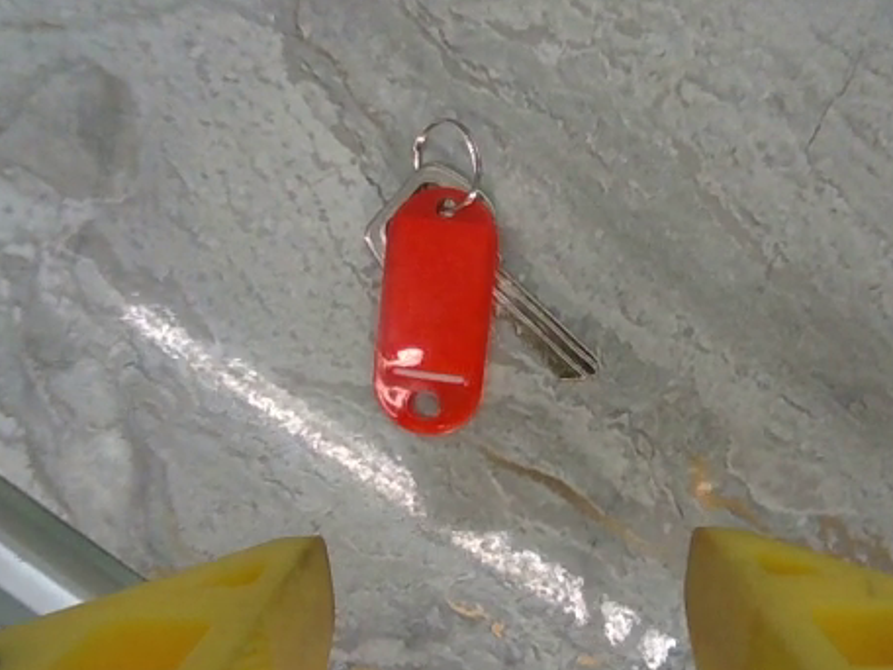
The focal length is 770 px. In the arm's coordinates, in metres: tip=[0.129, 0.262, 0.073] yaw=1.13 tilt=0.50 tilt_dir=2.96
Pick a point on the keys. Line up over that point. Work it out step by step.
Keys: at (543, 330)
Where the gripper would land: (550, 470)
Error right in the picture ≈ -0.001 m
Error up in the picture ≈ 0.027 m
Picture right, in the arm's axes = (cos(yaw), sin(yaw)) = (cos(1.13), sin(1.13)) = (0.427, 0.904)
Picture up, in the arm's axes = (-sin(yaw), cos(yaw)) = (-0.904, 0.427)
Move = error right × picture right + error up × picture up = -0.001 × (0.427, 0.904) + 0.027 × (-0.904, 0.427) = (-0.025, 0.011) m
New position = tip + move = (0.129, 0.262) + (-0.025, 0.011) = (0.104, 0.273) m
Distance to move = √((-0.025)² + 0.011²) = 0.027 m
Lined up already (within 0.02 m)? 0.027 ≥ 0.02, so no
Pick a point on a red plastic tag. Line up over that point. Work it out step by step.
Red plastic tag: at (437, 310)
Where the gripper would land: (550, 470)
Error right in the picture ≈ -0.021 m
Error up in the picture ≈ 0.032 m
Picture right, in the arm's axes = (cos(yaw), sin(yaw)) = (cos(1.13), sin(1.13)) = (0.427, 0.904)
Picture up, in the arm's axes = (-sin(yaw), cos(yaw)) = (-0.904, 0.427)
Move = error right × picture right + error up × picture up = -0.021 × (0.427, 0.904) + 0.032 × (-0.904, 0.427) = (-0.038, -0.005) m
New position = tip + move = (0.129, 0.262) + (-0.038, -0.005) = (0.091, 0.257) m
Distance to move = √((-0.038)² + (-0.005)²) = 0.038 m
Lined up already (within 0.02 m)? 0.038 ≥ 0.02, so no
